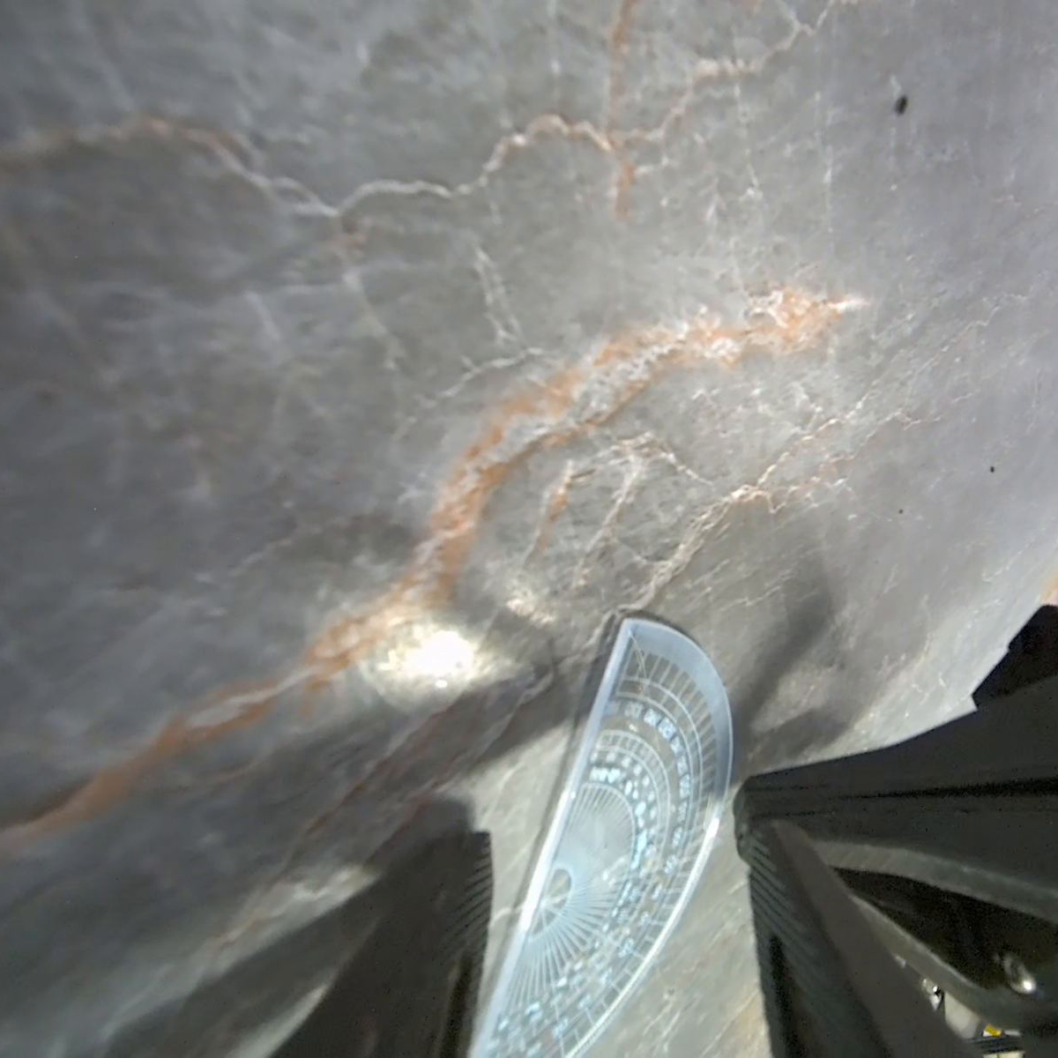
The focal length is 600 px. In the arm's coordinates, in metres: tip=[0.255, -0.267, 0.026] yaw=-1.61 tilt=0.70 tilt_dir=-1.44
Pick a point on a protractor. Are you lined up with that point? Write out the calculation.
Protractor: pixel (624, 826)
Spot straight below the gripper: (552, 797)
Error right in the picture ≈ 0.017 m
Error up in the picture ≈ -0.017 m
Picture right, in the arm's axes = (cos(yaw), sin(yaw)) = (cos(-1.61), sin(-1.61)) = (-0.039, -0.999)
Picture up, in the arm's axes = (-sin(yaw), cos(yaw)) = (0.999, -0.039)
Move = error right * picture right + error up * picture up = 0.017 * (-0.039, -0.999) + (-0.017) * (0.999, -0.039) = (-0.018, -0.016) m
Goal = tip + move = (0.255, -0.267) + (-0.018, -0.016) = (0.237, -0.283) m
Length of the move = sqrt((-0.018)^2 + (-0.016)^2) = 0.024 m
Lined up (within 0.02 m)? 0.024 >= 0.02, so no
